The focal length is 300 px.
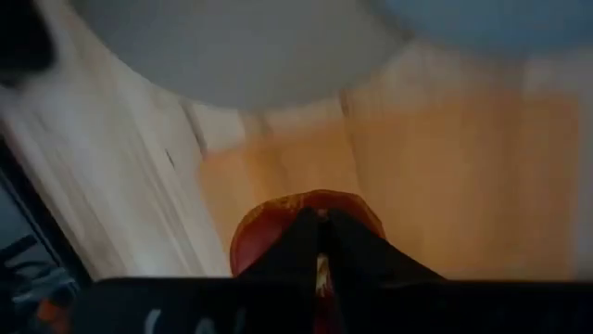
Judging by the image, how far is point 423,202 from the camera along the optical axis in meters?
0.28

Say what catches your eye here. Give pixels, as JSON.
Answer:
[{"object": "red apple", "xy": [263, 233]}]

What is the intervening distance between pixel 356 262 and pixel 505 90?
0.24 metres

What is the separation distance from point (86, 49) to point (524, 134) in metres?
0.41

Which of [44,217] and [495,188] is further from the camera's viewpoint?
[44,217]

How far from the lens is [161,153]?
0.31 m

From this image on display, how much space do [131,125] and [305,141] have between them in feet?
0.60

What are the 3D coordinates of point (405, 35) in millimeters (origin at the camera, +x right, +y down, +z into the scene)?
(84, -105, 234)

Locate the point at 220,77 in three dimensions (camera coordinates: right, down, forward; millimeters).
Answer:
(-72, -84, 273)

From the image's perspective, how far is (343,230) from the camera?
8.4 cm

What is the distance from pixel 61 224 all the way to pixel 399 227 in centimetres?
41.2

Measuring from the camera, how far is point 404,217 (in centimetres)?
29.2

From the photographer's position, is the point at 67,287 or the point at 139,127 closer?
the point at 139,127

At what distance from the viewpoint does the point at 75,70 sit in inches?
11.81

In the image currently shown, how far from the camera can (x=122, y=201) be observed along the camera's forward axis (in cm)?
34.7

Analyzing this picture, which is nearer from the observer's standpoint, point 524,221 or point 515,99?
point 515,99

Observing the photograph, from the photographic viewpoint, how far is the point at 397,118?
0.26 metres

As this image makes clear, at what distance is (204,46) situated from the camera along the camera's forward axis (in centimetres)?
26.5
